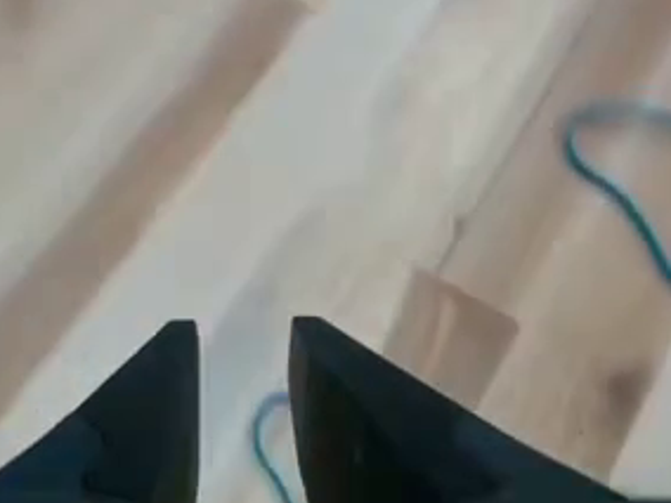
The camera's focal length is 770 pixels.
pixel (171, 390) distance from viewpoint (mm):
81
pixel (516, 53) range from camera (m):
0.328
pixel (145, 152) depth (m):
0.297
